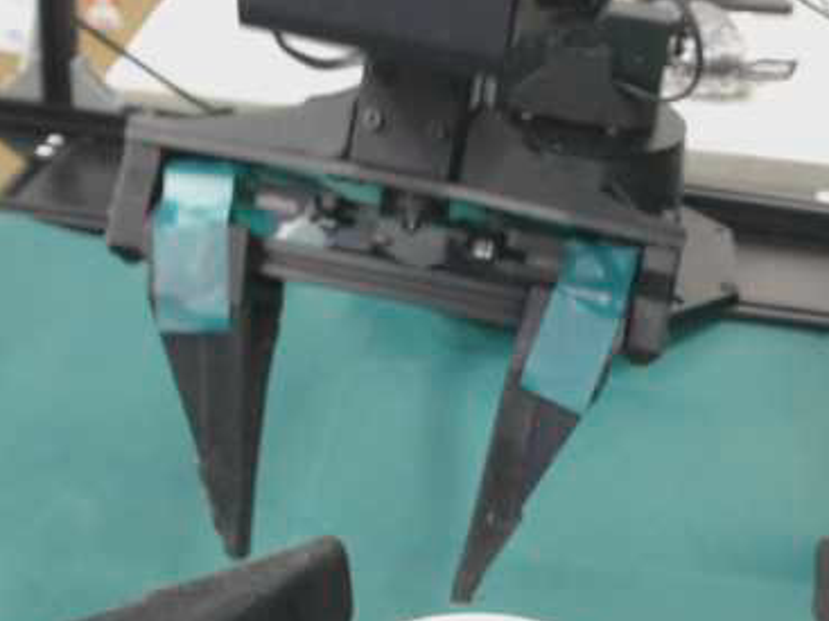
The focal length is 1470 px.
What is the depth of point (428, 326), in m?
0.783
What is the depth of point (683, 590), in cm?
59.8
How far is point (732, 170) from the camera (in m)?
1.321
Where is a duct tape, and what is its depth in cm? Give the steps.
Location: (583, 317)
Edges: (555, 403), (607, 245)
Size in the image = sqrt((607 - 555)**2 + (403 - 245)**2) = 166 px
Real size ~ 3.8 cm
Depth = focal length * real size / size in the image = 1470 * 3.8 / 166 = 33.7 cm
